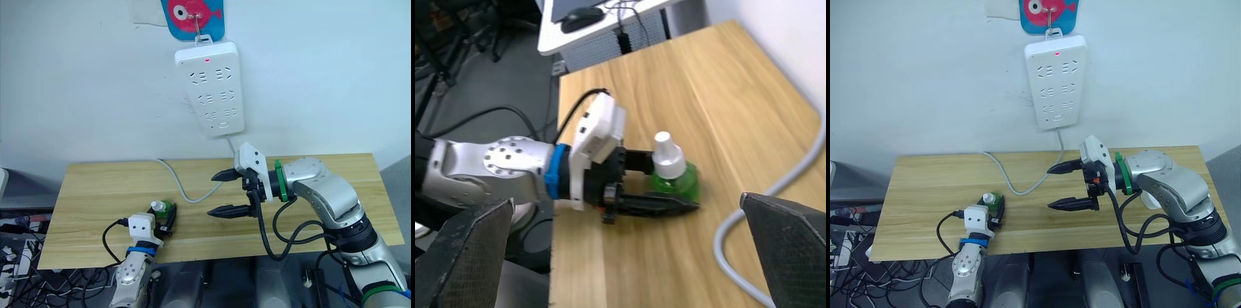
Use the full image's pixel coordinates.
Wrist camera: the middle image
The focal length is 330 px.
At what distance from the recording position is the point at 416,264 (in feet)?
0.205

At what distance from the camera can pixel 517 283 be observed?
373mm

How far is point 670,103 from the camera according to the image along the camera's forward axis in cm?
45.4

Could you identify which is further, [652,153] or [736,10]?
[736,10]

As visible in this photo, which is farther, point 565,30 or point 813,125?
point 565,30

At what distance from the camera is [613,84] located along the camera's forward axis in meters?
0.528

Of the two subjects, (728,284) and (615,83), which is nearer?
(728,284)

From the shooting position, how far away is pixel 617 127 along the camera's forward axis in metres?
0.287

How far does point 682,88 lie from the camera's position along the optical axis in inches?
18.54

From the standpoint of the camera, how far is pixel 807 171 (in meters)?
0.322

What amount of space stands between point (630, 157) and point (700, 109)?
0.463ft

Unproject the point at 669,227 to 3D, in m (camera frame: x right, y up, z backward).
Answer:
(0.047, -0.072, -0.317)

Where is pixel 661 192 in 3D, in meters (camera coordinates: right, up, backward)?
(0.039, -0.038, -0.320)

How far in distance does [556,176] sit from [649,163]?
0.302 ft

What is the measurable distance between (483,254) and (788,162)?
0.324 meters

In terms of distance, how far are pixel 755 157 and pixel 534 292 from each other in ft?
0.965

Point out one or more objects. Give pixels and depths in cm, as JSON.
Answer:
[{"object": "bottle", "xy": [670, 172], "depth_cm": 30.2}]

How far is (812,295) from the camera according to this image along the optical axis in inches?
2.85
